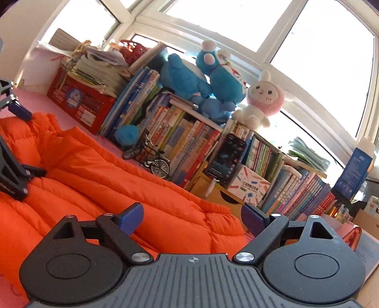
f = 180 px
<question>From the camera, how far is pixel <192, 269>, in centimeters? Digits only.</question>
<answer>5.1</answer>
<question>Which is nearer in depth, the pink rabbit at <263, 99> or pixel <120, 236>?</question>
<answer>pixel <120, 236></answer>
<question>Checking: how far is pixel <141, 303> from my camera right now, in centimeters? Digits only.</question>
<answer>3.5</answer>
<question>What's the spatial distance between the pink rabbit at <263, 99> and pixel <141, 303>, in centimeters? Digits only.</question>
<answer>67.3</answer>
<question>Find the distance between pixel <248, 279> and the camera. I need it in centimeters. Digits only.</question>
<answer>4.5</answer>
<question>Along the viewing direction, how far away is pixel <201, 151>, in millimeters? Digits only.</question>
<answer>553</answer>
